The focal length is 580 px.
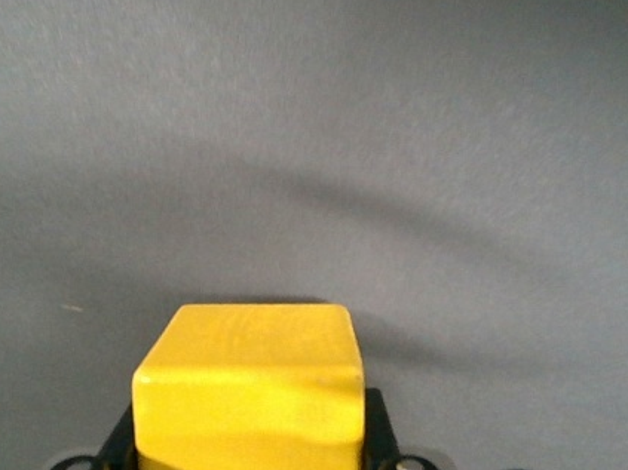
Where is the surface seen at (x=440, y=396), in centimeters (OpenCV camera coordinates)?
(4.1, 5.3, 19.1)

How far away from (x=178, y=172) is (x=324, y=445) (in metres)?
0.096

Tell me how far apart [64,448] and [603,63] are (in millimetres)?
215

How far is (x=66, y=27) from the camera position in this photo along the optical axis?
0.573ft

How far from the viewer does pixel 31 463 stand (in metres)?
0.193

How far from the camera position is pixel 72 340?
0.615 ft

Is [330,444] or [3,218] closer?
[330,444]

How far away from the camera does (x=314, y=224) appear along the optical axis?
0.601ft

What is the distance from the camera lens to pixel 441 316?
0.187 meters

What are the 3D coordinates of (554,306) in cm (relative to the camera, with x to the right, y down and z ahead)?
(7.6, 2.3, 18.7)

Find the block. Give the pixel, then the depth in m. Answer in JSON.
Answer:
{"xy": [248, 427], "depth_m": 0.128}

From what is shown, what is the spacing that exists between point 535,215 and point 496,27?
0.059 metres

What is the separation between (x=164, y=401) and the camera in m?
0.126

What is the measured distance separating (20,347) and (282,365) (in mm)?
108

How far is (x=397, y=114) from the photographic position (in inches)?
7.05

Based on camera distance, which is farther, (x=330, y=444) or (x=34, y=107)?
(x=34, y=107)

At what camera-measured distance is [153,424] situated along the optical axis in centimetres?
12.7

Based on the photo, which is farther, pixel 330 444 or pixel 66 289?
pixel 66 289
